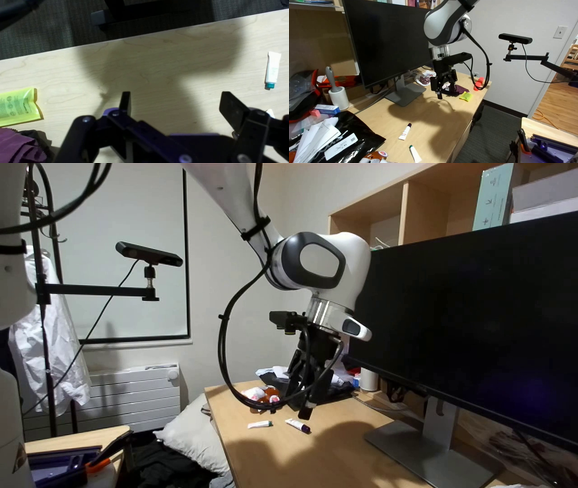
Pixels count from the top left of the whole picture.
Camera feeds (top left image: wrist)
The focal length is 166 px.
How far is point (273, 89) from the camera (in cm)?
32.3
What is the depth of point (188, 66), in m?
0.319
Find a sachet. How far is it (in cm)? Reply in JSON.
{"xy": [18, 106], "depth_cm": 30.3}
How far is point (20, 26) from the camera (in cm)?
106.8
